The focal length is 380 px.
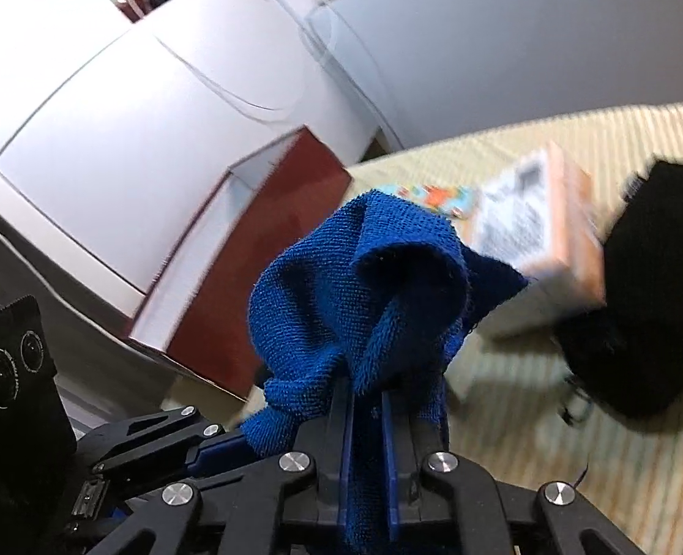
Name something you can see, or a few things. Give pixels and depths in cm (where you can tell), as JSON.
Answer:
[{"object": "blurred cardboard packet", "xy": [540, 245], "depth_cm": 16.5}, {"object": "dark red open box", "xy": [265, 257]}]

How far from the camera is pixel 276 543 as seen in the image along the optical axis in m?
0.05

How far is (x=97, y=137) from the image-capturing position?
16.67 inches

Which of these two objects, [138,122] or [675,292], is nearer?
[675,292]

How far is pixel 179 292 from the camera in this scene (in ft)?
1.59

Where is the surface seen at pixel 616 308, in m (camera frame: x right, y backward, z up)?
(0.133, -0.148, -0.014)

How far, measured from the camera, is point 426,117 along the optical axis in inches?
30.17

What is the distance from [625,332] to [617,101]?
0.63m

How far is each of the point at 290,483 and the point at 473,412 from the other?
16.4 cm

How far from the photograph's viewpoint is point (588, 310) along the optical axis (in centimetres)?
16.0

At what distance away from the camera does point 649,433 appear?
127 mm

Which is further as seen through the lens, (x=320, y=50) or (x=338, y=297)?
(x=320, y=50)

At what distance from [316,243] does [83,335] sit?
0.56m

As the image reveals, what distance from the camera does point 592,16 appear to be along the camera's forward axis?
0.40 m

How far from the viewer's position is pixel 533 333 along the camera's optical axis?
205 mm

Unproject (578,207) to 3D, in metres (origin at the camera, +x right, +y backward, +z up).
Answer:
(0.131, -0.178, 0.040)

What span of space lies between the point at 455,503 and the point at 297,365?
0.07m

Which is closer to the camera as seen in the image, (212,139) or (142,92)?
(142,92)
